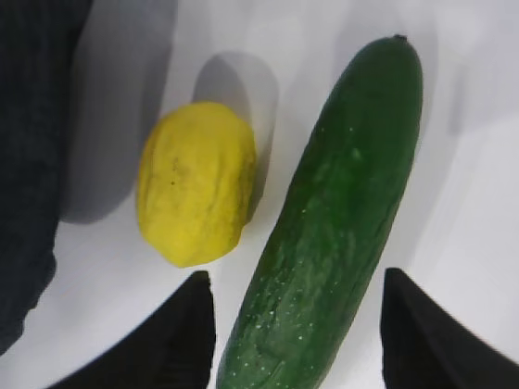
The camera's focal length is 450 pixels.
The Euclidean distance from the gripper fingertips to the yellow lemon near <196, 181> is 9.7 centimetres.
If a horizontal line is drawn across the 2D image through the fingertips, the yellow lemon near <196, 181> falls above it.
